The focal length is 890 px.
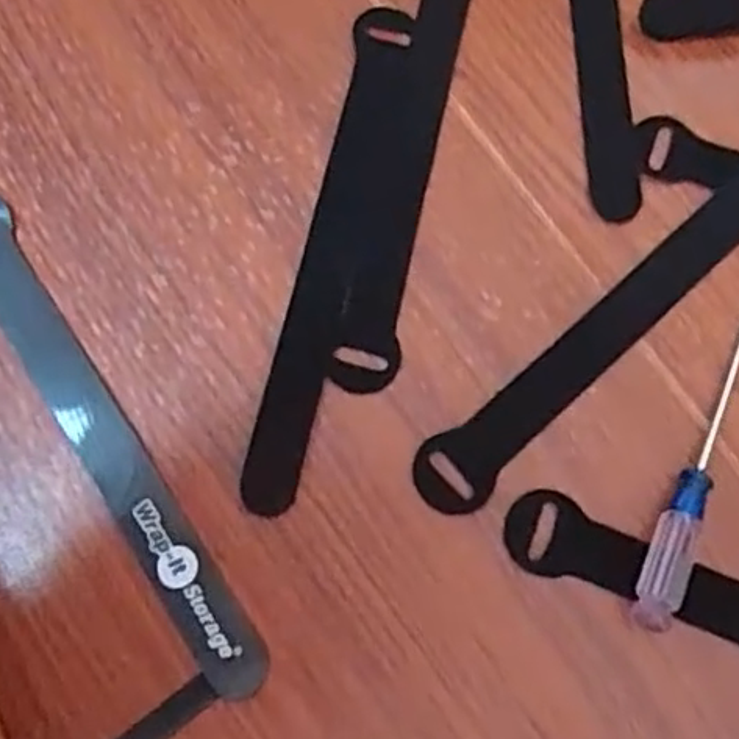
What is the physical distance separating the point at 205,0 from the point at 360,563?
0.227m

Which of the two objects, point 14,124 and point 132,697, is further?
point 14,124

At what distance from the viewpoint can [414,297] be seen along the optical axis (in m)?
0.321

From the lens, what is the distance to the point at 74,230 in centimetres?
32.4

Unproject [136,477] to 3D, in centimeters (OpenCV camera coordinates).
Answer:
(-7.9, 3.6, 30.4)

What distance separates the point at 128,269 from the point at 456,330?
121 mm

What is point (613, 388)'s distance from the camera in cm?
31.3

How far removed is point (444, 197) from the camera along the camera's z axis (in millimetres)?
329

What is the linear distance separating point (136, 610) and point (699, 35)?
0.300 metres

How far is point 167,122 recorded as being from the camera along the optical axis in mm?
335

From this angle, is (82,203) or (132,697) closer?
(132,697)

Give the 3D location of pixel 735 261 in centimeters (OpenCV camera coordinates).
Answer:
(13.4, -4.0, 32.4)

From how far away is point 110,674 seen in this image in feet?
0.949

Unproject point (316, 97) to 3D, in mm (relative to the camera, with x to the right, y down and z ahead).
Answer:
(-21, -106, 335)

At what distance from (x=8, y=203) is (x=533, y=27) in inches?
8.44

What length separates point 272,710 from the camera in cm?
29.0

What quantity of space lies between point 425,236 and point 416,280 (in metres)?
0.017

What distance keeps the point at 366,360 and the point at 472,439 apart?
0.046 meters

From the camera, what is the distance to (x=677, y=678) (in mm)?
294

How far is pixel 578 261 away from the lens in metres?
0.325
